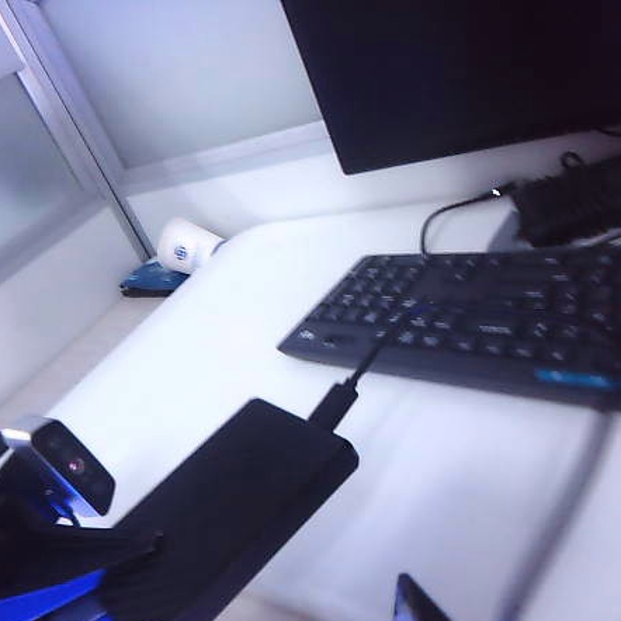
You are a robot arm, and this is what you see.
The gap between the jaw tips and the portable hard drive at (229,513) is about 18.5 cm.
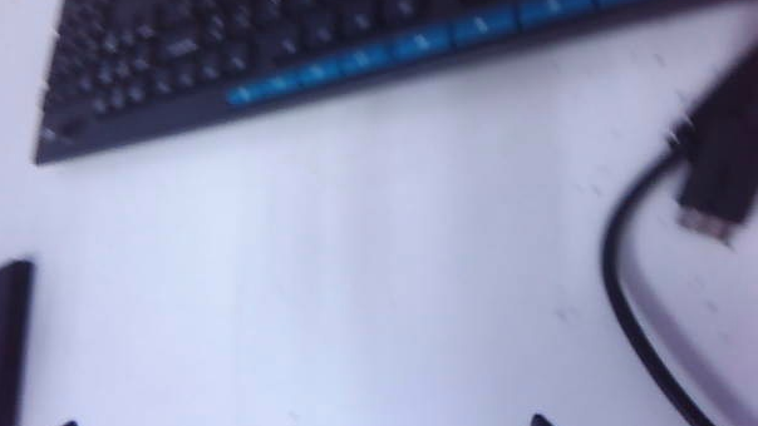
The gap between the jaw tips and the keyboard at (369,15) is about 15.4 cm.
